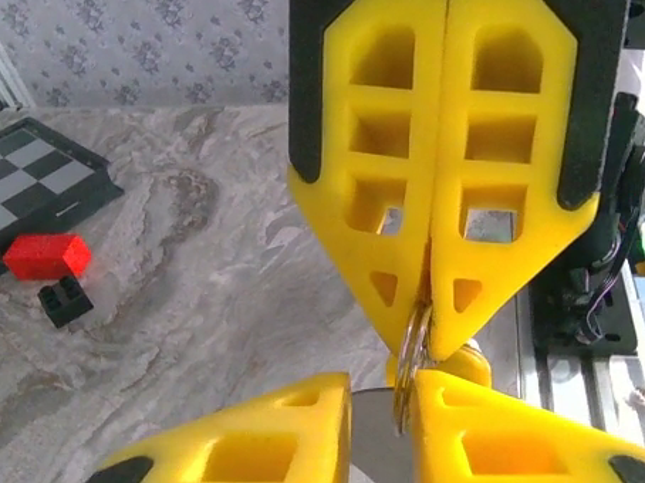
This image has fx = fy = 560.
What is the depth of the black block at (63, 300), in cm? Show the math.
True size: about 3.4 cm
Opposite edges: (54, 283), (74, 318)
Size in the image = sqrt((74 - 54)^2 + (318 - 283)^2) = 40 px
Distance from the camera = focal length * true size / size in the image = 560 * 3.4 / 40 = 47.6 cm
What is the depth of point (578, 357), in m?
0.39
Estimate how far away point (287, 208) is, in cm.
54.1
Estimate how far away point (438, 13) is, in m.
0.09
